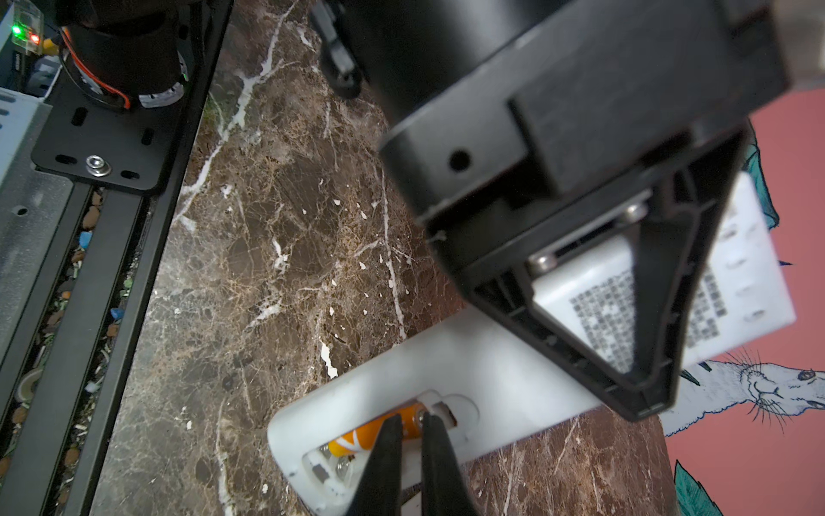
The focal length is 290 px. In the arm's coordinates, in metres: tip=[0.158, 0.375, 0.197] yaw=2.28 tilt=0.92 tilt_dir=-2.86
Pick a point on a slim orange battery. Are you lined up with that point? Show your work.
Slim orange battery: pixel (356, 441)
Spot straight below the gripper: (303, 399)
Gap right in the picture ≈ -0.008 m (as if seen from straight overhead; perspective puts the point's pixel right of the landing spot)
Gap up in the picture ≈ -0.005 m
Picture right, in the arm's axes = (cos(yaw), sin(yaw)) = (cos(2.28), sin(2.28)) = (-0.651, 0.759)
Picture up, in the arm's axes = (-sin(yaw), cos(yaw)) = (-0.759, -0.651)
Move = gap right × picture right + gap up × picture up = -0.008 × (-0.651, 0.759) + (-0.005) × (-0.759, -0.651) = (0.009, -0.003) m
Target = tip + move = (0.158, 0.375) + (0.009, -0.003) = (0.167, 0.372) m
Length of the move = √(0.009² + (-0.003)²) = 0.009 m
Lined up (within 0.02 m)? 0.009 < 0.02, so yes
